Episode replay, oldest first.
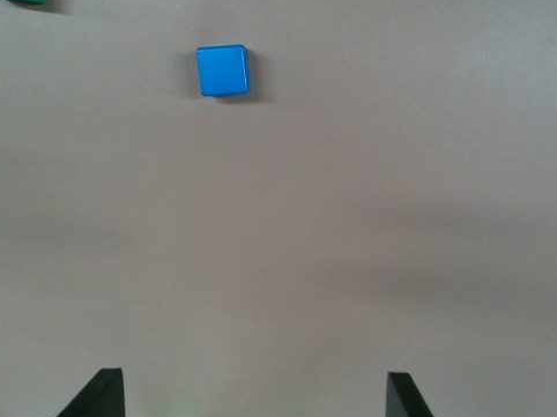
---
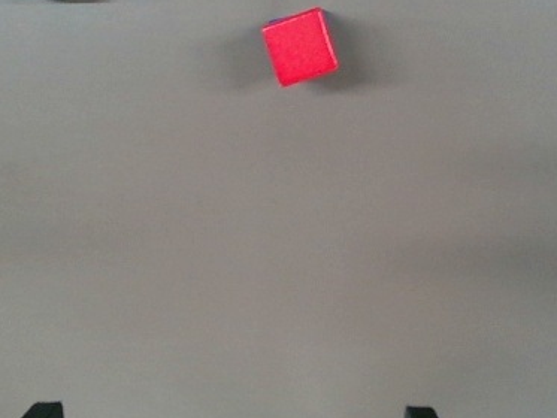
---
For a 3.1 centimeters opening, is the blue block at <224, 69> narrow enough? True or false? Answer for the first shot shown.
False.

